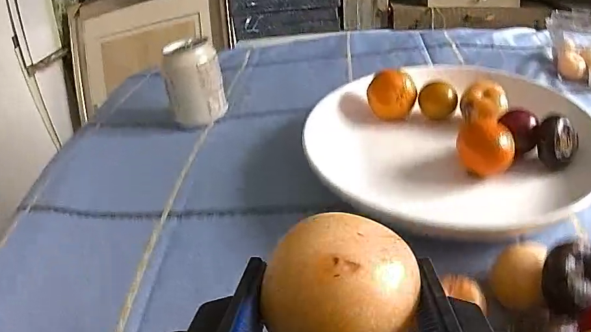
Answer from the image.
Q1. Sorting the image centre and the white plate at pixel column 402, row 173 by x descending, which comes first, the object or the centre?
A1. the object

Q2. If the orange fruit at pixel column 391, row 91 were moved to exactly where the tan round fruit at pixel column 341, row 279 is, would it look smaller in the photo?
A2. no

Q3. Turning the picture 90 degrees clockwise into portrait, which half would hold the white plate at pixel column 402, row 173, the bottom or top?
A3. bottom

